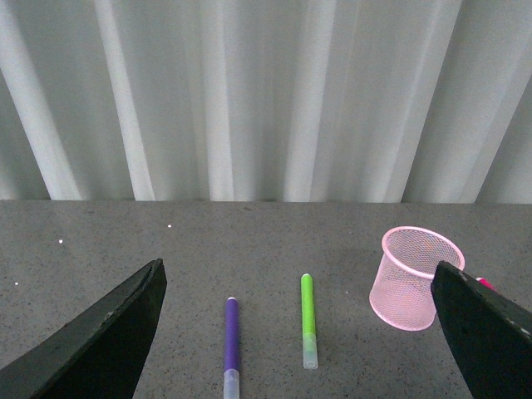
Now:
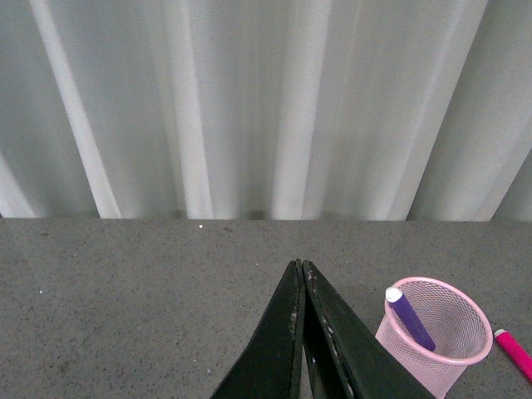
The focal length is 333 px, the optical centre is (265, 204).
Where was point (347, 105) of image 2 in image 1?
[347, 102]
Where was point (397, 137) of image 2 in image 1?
[390, 128]
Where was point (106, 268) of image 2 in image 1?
[147, 237]
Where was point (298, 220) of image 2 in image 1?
[307, 202]
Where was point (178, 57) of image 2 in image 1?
[211, 61]
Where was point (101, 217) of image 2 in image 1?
[137, 199]
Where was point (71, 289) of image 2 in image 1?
[120, 251]
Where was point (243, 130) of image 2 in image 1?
[260, 123]
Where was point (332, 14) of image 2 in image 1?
[335, 26]
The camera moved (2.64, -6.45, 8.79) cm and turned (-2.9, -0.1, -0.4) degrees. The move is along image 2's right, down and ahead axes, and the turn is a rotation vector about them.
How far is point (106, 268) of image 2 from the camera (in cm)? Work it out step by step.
Match in image 1: (147, 237)
Lens distortion: small
Corrected for the turn = (147, 237) rotated by (2.9, 0.1, 0.4) degrees = (148, 219)
Disparity in y = 219 − 268 = -49 px
Pixels from centre = 219 − 204 = 15 px
Depth = (focal length × move down − pixels from centre × move ahead) ÷ disparity = (333 × (-6.45) − 15 × 8.79) ÷ (-49) = (-2147.85 − 131.85) ÷ (-49) = -2279.7 ÷ (-49) = 46.5 cm
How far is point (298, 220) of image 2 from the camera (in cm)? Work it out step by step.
Match in image 1: (307, 202)
Lens distortion: small
Corrected for the turn = (307, 202) rotated by (2.9, 0.1, 0.4) degrees = (308, 185)
Disparity in y = 185 − 220 = -35 px
Pixels from centre = 185 − 204 = -19 px
Depth = (focal length × move down − pixels from centre × move ahead) ÷ disparity = (333 × (-6.45) − (-19) × 8.79) ÷ (-35) = (-2147.85 − (-167.01)) ÷ (-35) = -1980.84 ÷ (-35) = 56.6 cm
